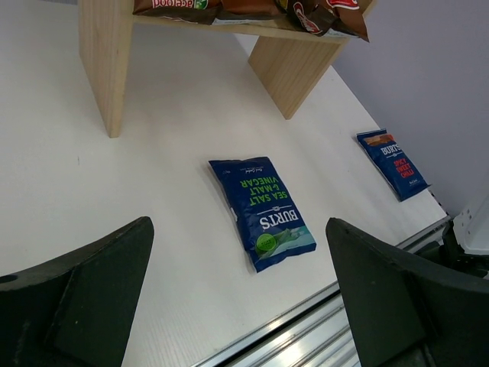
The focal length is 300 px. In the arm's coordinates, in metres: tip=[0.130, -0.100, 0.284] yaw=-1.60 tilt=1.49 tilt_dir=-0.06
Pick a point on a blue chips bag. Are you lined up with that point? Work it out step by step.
Blue chips bag: pixel (273, 232)
Going straight down, the gripper lands at: (153, 324)
Gap right in the picture ≈ 0.154 m
Gap up in the picture ≈ 0.141 m
Picture right, in the arm's axes = (cos(yaw), sin(yaw)) = (cos(-1.60), sin(-1.60)) = (-0.029, -1.000)
Picture up, in the arm's axes = (-sin(yaw), cos(yaw)) = (1.000, -0.029)
Move = gap right × picture right + gap up × picture up = 0.154 × (-0.029, -1.000) + 0.141 × (1.000, -0.029) = (0.137, -0.158) m
Goal = tip + move = (0.130, -0.100) + (0.137, -0.158) = (0.267, -0.258) m
Distance to move = √(0.137² + (-0.158)²) = 0.209 m
Lined up (within 0.02 m)? 0.209 ≥ 0.02, so no
